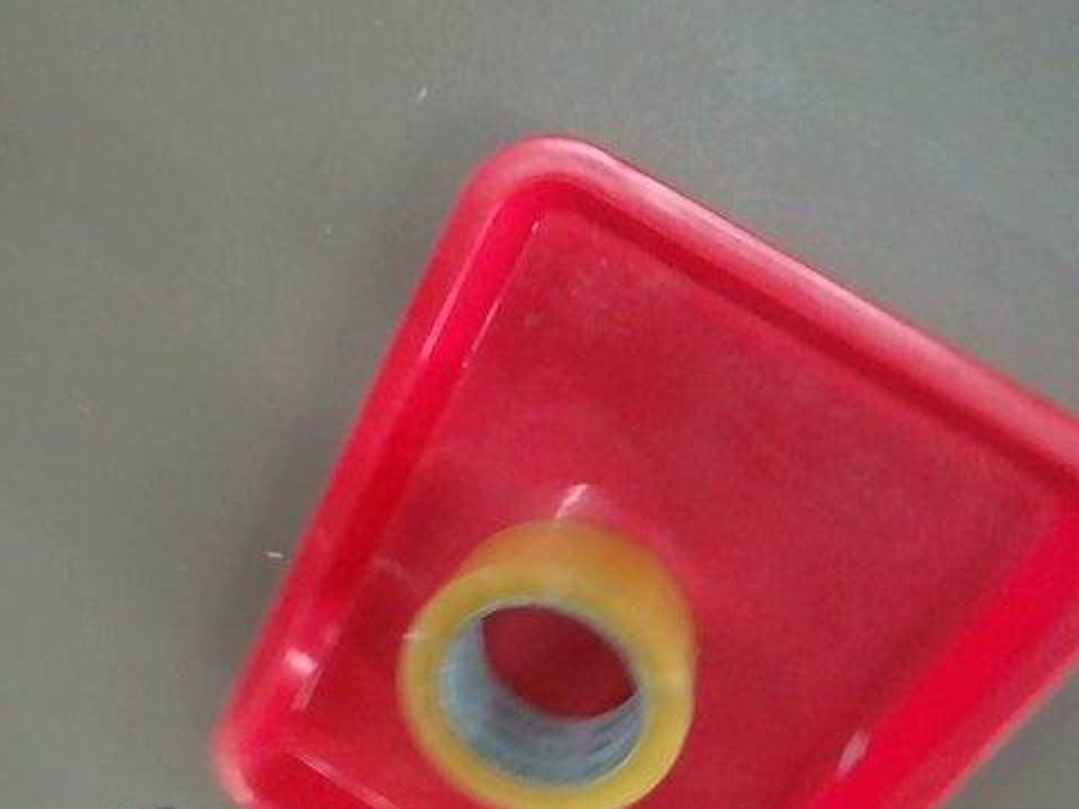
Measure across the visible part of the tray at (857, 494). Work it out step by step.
Actual span ≈ 26.3 cm
Edges: (345, 447), (952, 789)
Span in the image = sqrt((952 - 345)^2 + (789 - 447)^2) = 697 px
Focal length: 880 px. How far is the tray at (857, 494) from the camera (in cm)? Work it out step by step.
Depth = focal length * actual span / span in the image = 880 * 26.3 / 697 = 33.2 cm
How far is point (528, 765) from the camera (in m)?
0.355
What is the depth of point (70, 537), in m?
0.426
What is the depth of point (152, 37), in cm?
33.7
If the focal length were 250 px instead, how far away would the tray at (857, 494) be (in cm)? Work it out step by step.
Depth = focal length * actual span / span in the image = 250 * 26.3 / 697 = 9.4 cm
